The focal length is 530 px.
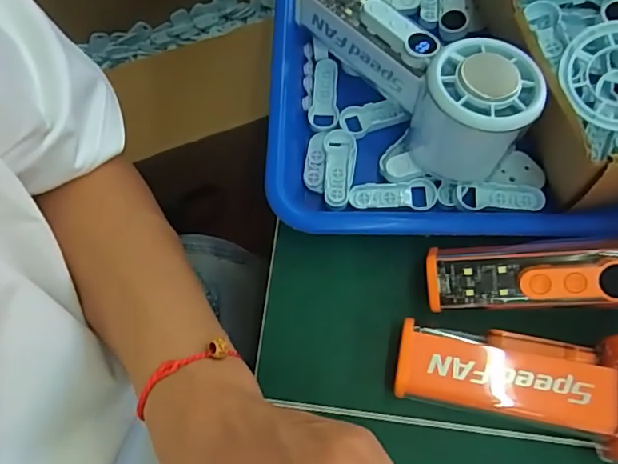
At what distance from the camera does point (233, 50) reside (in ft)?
2.062

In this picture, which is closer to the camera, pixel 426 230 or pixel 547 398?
pixel 547 398

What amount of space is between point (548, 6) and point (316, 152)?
14.7cm

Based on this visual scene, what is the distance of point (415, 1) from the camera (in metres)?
0.344

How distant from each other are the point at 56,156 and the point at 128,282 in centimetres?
7.0

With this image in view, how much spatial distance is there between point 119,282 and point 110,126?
3.47 inches

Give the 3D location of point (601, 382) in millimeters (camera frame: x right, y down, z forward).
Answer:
(135, 69, 249)

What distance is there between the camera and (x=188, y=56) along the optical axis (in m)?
0.639

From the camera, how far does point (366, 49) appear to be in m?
0.292

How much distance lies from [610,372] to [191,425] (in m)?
0.190

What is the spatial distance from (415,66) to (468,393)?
6.56 inches

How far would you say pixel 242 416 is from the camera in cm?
21.6

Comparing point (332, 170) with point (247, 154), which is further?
point (247, 154)

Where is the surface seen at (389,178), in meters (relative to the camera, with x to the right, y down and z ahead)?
(0.047, -0.031, 0.309)

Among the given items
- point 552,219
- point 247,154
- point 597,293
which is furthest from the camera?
point 247,154

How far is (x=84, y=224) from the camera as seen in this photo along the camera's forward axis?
0.887 ft

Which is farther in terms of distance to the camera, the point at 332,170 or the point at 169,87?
the point at 169,87

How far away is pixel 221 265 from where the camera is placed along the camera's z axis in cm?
48.1

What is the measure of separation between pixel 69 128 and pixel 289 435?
0.578ft

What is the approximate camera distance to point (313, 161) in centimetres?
32.0

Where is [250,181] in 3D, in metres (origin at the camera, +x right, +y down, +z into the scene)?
(-0.059, -0.052, 0.538)

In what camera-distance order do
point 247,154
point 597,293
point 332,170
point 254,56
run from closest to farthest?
point 597,293 < point 332,170 < point 247,154 < point 254,56

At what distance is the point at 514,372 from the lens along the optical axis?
25.6 centimetres
